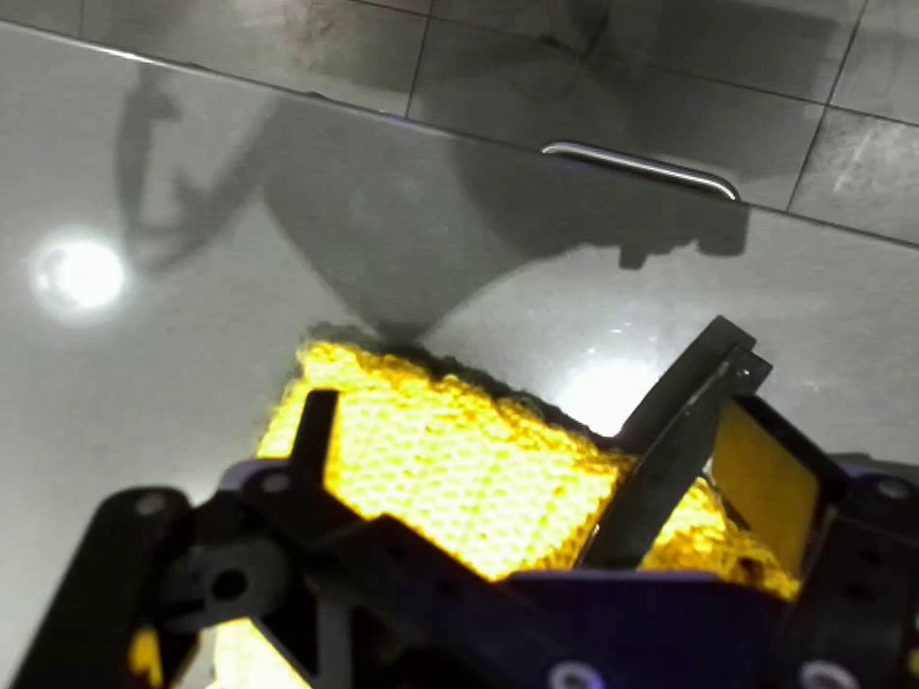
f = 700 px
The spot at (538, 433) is 1.9 centimetres above the work surface.
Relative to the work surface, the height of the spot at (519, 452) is 2.3 centimetres.
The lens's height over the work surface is 26.2 centimetres.
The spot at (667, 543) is 2.7 centimetres above the work surface.
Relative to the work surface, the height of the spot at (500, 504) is 2.3 centimetres.
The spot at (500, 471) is 2.3 centimetres above the work surface.
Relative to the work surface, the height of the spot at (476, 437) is 2.3 centimetres.
